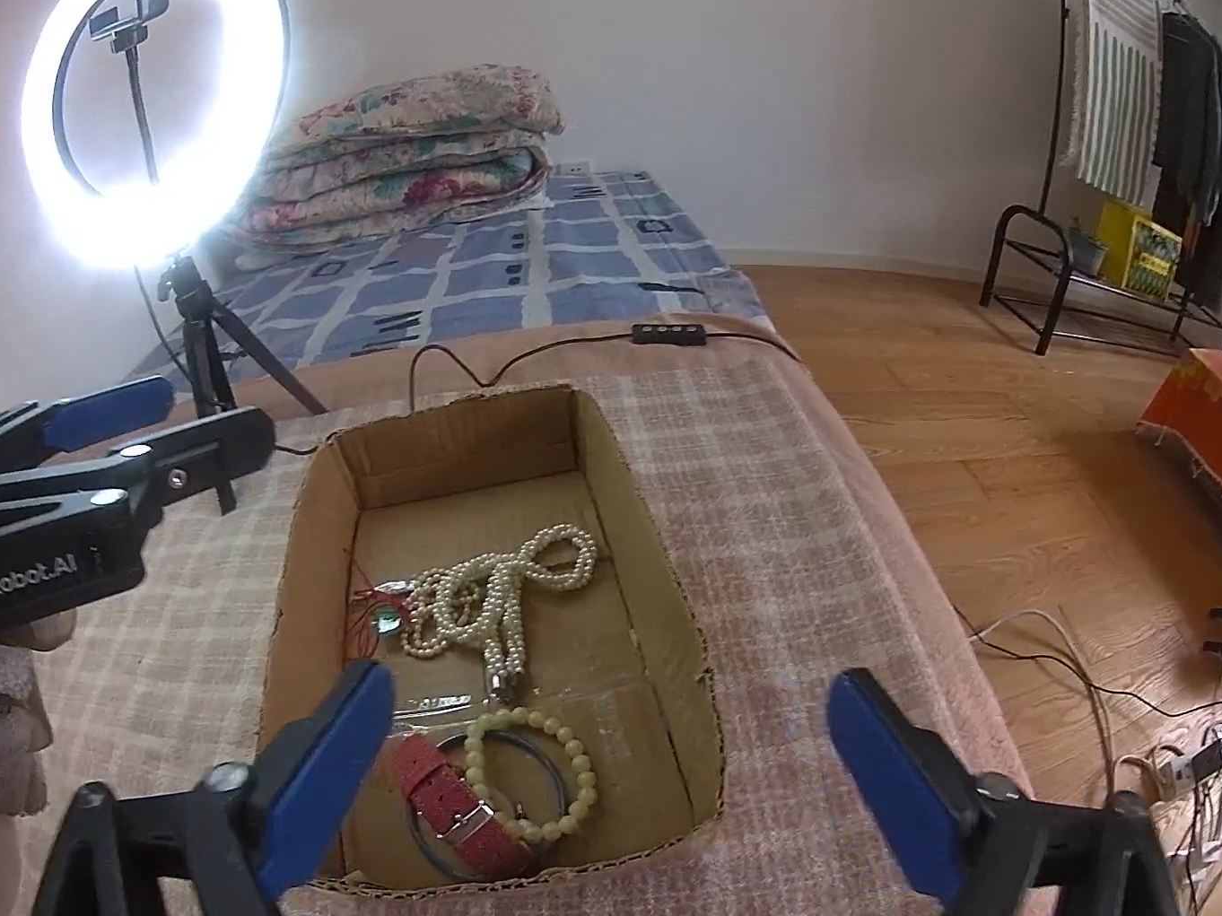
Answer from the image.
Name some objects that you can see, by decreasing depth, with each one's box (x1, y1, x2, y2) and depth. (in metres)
folded floral quilt: [219, 65, 563, 253], 0.852 m
pearl necklace: [402, 524, 598, 702], 0.285 m
cardboard box: [261, 387, 723, 891], 0.260 m
pearl necklace: [464, 707, 598, 846], 0.187 m
red leather watch: [389, 734, 533, 879], 0.161 m

